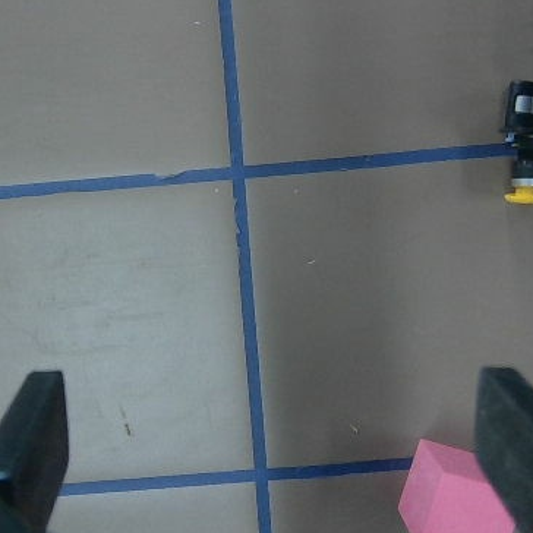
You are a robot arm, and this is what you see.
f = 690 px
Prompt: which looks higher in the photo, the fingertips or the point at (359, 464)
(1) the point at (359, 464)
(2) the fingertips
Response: 2

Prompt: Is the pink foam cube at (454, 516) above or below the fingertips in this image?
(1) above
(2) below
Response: 2

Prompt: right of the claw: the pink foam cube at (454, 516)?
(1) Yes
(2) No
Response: 1

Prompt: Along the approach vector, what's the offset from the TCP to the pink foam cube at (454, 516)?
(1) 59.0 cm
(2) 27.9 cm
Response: 2

